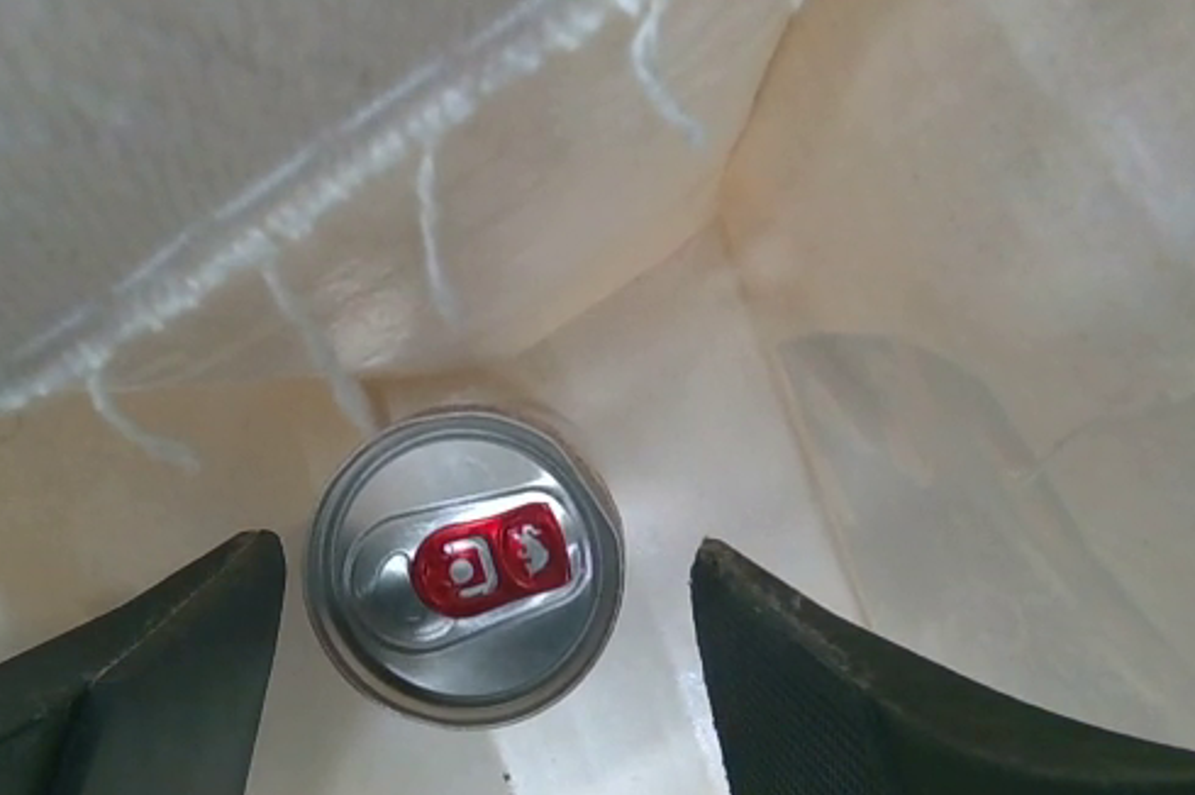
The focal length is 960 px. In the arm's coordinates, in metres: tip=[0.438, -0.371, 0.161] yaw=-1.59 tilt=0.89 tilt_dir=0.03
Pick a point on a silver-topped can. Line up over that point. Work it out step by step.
Silver-topped can: pixel (467, 559)
Where the gripper would land: (479, 555)
Error right in the picture: about -0.002 m
Error up in the picture: about 0.000 m
Picture right, in the arm's axes = (cos(yaw), sin(yaw)) = (cos(-1.59), sin(-1.59)) = (-0.019, -1.000)
Picture up, in the arm's axes = (-sin(yaw), cos(yaw)) = (1.000, -0.019)
Move = error right * picture right + error up * picture up = -0.002 * (-0.019, -1.000) + 0.000 * (1.000, -0.019) = (0.000, 0.002) m
Target = tip + move = (0.438, -0.371) + (0.000, 0.002) = (0.438, -0.369) m
Distance to move = sqrt(0.000^2 + 0.002^2) = 0.002 m
Lined up to begin with (within 0.02 m)? 0.002 < 0.02, so yes
